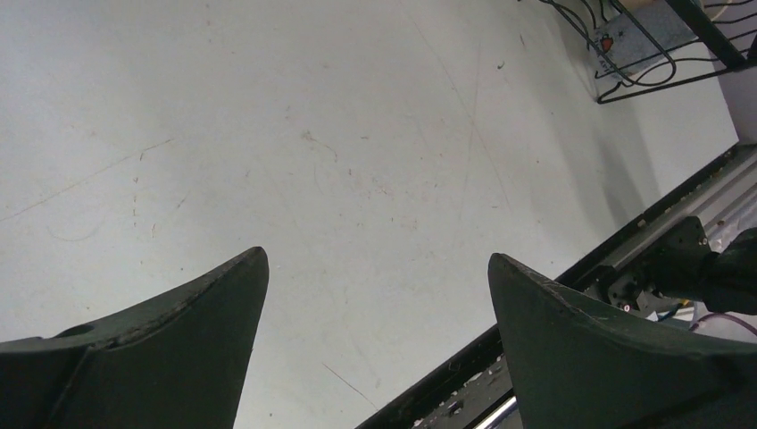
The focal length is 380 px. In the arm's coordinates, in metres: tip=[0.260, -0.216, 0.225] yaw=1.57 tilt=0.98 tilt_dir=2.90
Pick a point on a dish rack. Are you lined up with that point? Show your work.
Dish rack: pixel (716, 33)
Where the gripper would land if it went straight down: (298, 248)
Gap right in the image ≈ 0.330 m
Gap up in the image ≈ 0.184 m
Image right, in the arm's axes = (cos(yaw), sin(yaw)) = (cos(1.57), sin(1.57)) = (0.001, 1.000)
Image up, in the arm's axes = (-sin(yaw), cos(yaw)) = (-1.000, 0.001)
Move = gap right · image right + gap up · image up = 0.330 · (0.001, 1.000) + 0.184 · (-1.000, 0.001) = (-0.184, 0.330) m
Goal = tip + move = (0.260, -0.216) + (-0.184, 0.330) = (0.076, 0.114) m
Distance to move = √((-0.184)² + 0.330²) = 0.378 m
Lined up (within 0.02 m)? 0.378 ≥ 0.02, so no
